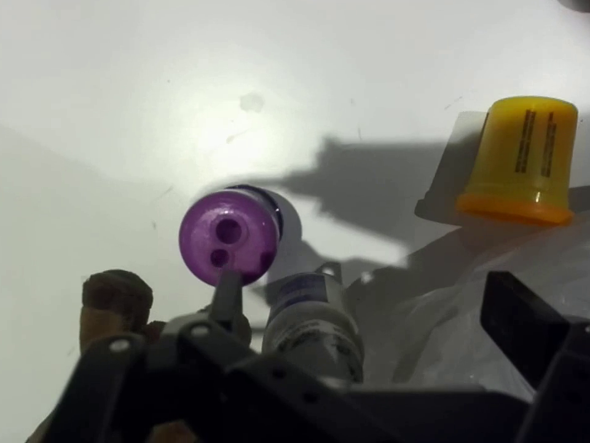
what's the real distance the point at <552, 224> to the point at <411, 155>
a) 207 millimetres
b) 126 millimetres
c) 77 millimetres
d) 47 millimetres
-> c
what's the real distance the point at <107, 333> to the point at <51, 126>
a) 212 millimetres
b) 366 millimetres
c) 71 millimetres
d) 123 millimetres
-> d
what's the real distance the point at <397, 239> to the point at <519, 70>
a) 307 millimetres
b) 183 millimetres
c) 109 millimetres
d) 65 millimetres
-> c
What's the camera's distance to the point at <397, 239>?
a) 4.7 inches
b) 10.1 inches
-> b
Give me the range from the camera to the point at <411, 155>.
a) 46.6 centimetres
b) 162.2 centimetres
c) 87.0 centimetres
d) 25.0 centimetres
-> d
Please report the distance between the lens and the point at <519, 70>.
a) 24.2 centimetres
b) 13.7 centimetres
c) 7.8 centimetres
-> a
